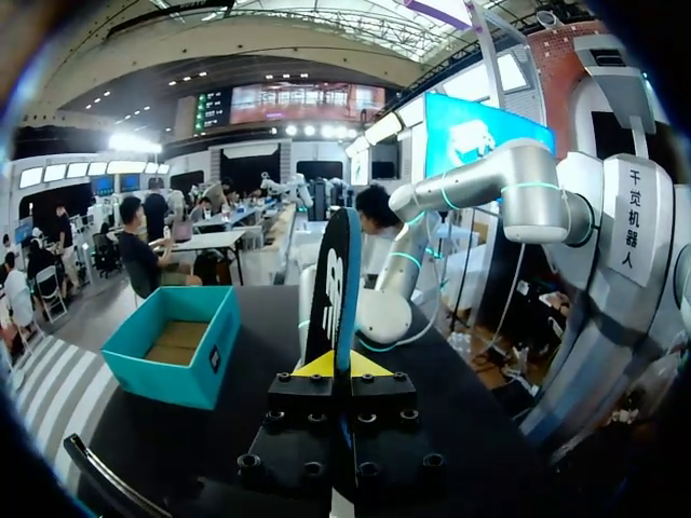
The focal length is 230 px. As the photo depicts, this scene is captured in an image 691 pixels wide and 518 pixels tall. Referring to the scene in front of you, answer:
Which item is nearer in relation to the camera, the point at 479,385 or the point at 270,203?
the point at 479,385

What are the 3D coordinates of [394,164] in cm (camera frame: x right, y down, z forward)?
(125.9, -245.6, 514.5)

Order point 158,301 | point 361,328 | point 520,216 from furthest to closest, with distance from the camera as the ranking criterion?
point 158,301 > point 361,328 > point 520,216

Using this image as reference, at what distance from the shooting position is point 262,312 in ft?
2.55

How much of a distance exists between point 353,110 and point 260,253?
4.87 metres

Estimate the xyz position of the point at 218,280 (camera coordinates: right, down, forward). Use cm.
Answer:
(-149.5, 18.7, 244.9)

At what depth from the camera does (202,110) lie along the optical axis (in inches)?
166.05

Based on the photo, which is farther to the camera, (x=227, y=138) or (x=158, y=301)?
(x=227, y=138)

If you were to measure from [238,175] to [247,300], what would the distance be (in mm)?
5596

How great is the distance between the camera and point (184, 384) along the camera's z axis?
327 millimetres

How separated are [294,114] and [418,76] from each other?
342.0cm

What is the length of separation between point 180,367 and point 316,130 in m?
6.29

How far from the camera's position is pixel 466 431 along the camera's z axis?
12.96 inches

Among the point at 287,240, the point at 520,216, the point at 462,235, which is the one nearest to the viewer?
the point at 520,216

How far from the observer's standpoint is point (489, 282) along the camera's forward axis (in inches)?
65.96

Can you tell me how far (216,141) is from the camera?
189.91 inches

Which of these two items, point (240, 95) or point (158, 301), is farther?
point (240, 95)

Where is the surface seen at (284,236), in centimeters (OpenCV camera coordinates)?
(-80.5, -37.7, 304.2)

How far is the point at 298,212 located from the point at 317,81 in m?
3.95

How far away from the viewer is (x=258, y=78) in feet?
13.42

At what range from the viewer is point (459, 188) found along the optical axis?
1.402 ft

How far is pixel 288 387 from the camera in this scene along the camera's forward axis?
0.245ft

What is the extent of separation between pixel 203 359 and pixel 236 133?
6.38 meters
